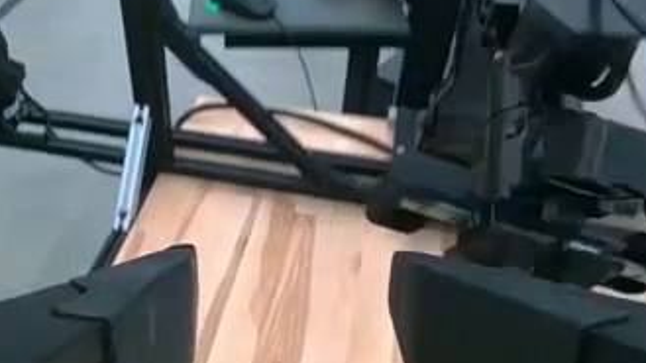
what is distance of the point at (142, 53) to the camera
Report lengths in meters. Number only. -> 0.730
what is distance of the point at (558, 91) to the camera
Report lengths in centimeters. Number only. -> 39.8
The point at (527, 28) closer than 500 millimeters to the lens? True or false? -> True
